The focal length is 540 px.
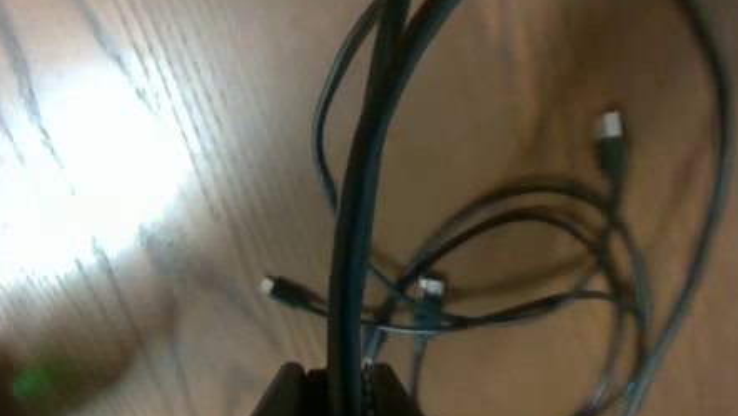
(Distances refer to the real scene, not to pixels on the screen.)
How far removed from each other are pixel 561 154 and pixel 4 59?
310 millimetres

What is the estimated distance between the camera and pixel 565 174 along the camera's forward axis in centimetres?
31.5

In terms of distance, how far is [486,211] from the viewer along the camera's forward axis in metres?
0.320

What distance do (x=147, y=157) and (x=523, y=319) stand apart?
0.807ft

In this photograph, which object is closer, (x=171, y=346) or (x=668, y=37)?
(x=668, y=37)

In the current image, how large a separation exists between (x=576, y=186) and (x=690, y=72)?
8.3 centimetres

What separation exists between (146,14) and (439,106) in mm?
163

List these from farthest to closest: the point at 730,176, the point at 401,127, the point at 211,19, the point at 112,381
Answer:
the point at 112,381
the point at 730,176
the point at 401,127
the point at 211,19

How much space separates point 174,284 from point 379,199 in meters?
0.135

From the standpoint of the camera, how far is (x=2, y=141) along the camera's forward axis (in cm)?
29.0

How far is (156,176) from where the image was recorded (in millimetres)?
302

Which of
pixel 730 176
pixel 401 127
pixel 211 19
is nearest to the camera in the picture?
pixel 211 19

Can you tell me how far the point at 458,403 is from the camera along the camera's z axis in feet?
1.191

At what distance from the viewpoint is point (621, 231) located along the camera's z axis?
0.329 meters

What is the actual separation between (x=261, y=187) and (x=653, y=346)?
0.268 m

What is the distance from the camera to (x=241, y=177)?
305 mm

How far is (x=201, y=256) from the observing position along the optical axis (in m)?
0.319

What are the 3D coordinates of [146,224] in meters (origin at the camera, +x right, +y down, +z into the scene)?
(-0.131, 0.010, 0.311)

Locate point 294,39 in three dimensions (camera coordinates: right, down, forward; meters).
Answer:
(-0.039, -0.089, 0.282)

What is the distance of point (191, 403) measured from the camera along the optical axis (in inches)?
13.87

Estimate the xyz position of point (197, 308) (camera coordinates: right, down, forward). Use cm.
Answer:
(-10.6, 6.2, 33.0)

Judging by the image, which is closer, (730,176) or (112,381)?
(730,176)

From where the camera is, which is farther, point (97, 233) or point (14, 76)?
point (97, 233)
